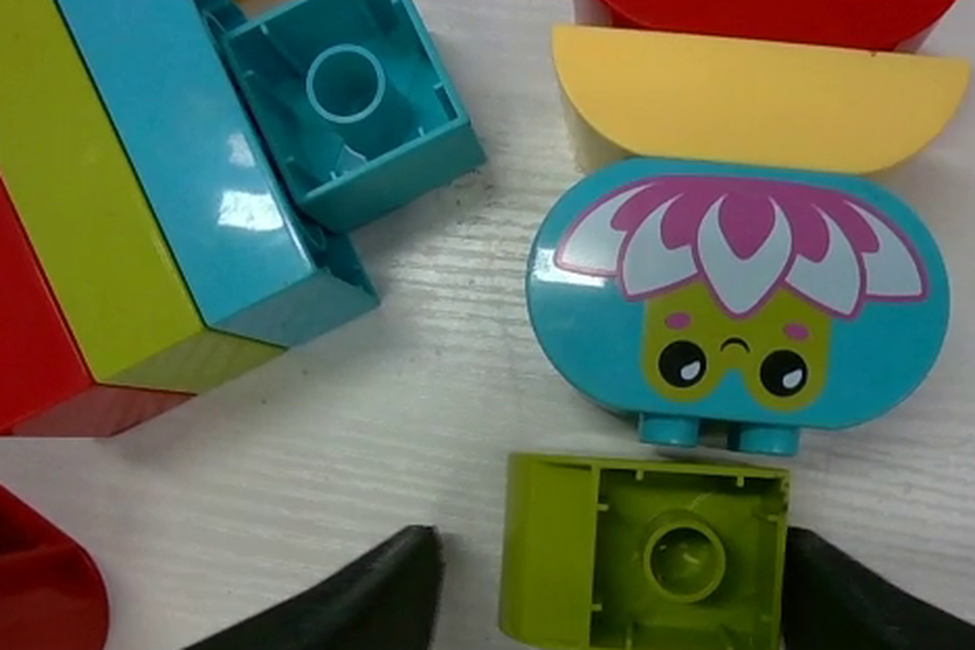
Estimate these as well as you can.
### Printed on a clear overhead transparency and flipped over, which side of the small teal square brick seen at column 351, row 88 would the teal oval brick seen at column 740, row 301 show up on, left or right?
left

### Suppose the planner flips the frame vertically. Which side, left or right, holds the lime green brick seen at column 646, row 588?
right

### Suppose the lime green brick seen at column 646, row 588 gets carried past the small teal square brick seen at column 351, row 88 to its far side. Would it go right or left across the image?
left

